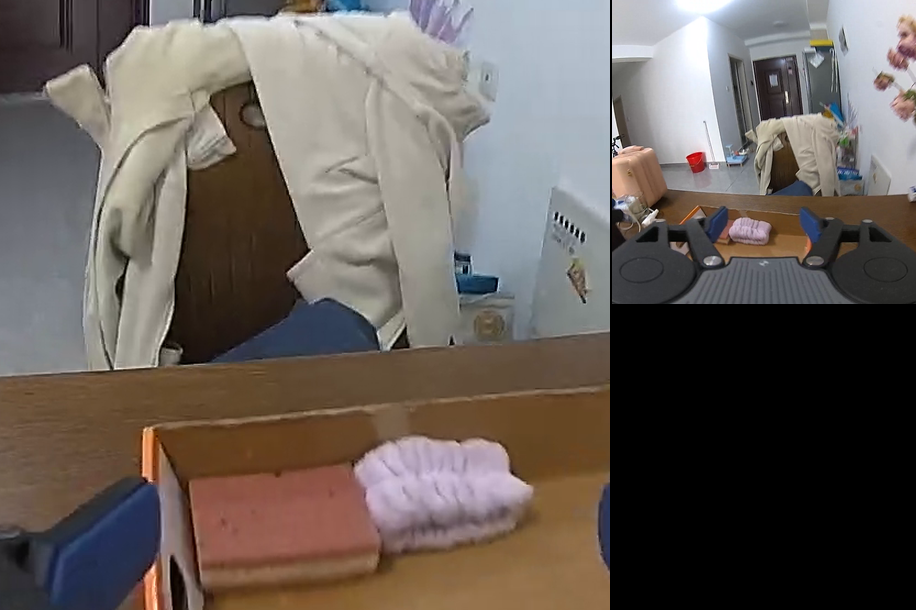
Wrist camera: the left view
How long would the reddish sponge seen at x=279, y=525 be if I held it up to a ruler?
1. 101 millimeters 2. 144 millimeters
1.
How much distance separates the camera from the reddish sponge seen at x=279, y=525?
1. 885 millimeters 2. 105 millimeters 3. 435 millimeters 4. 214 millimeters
3.
